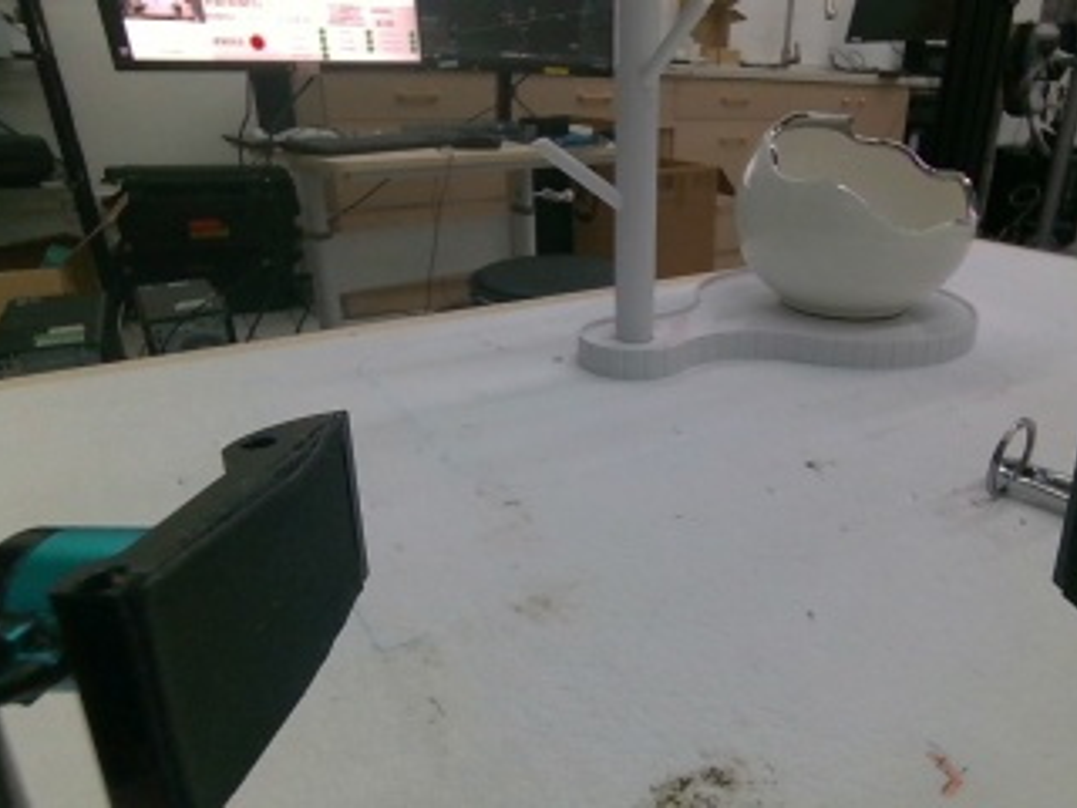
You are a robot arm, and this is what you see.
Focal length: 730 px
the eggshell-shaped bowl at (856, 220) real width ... 0.12 m.
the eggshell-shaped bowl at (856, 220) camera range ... 0.37 m.
